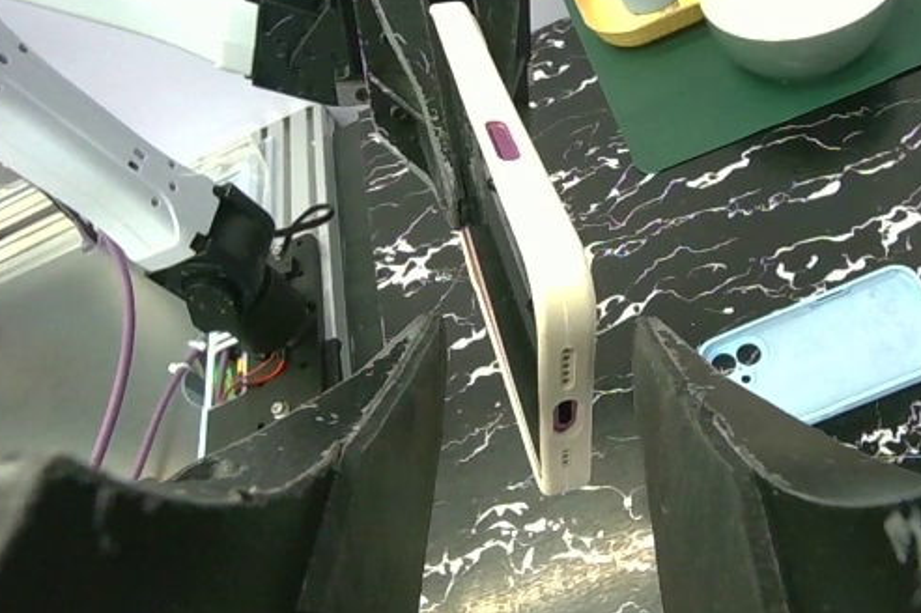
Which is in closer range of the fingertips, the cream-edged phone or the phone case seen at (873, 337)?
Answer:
The cream-edged phone.
